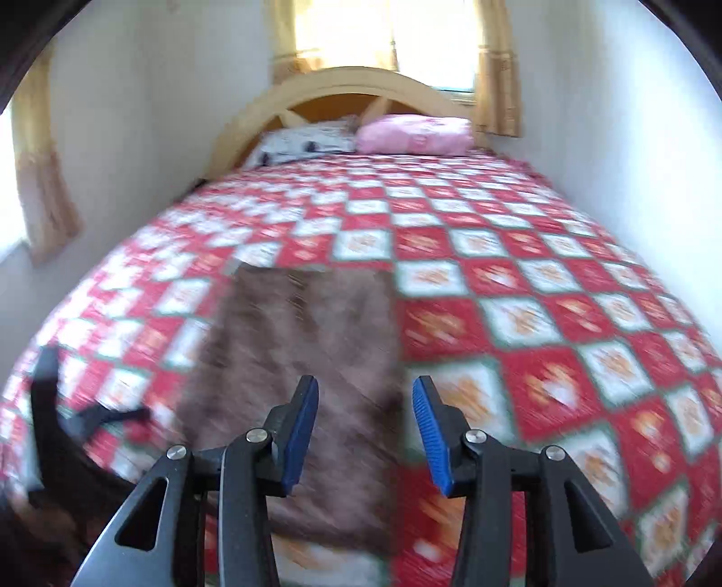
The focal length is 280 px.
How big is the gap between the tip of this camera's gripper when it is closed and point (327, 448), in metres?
0.072

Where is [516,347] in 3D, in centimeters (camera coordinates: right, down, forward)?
(15.0, 3.8, 24.2)

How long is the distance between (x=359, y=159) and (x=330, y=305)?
40.69 inches

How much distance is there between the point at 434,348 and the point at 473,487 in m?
0.201

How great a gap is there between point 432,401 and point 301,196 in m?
0.717

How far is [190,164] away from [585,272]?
226.8cm

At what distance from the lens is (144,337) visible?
30.4cm

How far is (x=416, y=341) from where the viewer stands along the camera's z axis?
10.36 inches

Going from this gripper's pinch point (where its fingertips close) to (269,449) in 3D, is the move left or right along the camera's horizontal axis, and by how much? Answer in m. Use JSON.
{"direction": "left", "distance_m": 0.029}

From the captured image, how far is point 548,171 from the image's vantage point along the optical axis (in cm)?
129.4

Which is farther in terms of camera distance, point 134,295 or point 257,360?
point 134,295

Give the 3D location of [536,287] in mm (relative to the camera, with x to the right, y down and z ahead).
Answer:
(234, -30, 322)

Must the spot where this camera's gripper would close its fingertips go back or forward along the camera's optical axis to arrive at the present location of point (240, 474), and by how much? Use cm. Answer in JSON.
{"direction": "back", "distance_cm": 7.2}

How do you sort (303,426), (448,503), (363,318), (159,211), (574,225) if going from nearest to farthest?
(303,426)
(448,503)
(363,318)
(574,225)
(159,211)

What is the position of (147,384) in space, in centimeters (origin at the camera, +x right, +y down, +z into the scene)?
(-24.9, 8.7, 24.1)

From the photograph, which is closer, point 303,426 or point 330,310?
point 303,426

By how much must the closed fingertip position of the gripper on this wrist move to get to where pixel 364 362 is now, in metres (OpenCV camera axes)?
(0.000, 0.007, 0.093)

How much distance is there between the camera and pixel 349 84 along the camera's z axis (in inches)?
48.62

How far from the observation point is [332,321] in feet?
0.844

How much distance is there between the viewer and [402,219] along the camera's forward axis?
512 millimetres

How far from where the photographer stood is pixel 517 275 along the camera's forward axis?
34.6cm

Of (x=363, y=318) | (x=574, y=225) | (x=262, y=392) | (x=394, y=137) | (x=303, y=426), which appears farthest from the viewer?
(x=394, y=137)

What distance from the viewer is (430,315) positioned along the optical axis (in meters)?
0.293

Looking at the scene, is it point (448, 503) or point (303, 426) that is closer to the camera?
point (303, 426)

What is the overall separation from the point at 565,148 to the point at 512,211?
1.239 m

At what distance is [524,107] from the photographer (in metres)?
1.231

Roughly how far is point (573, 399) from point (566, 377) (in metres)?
0.027
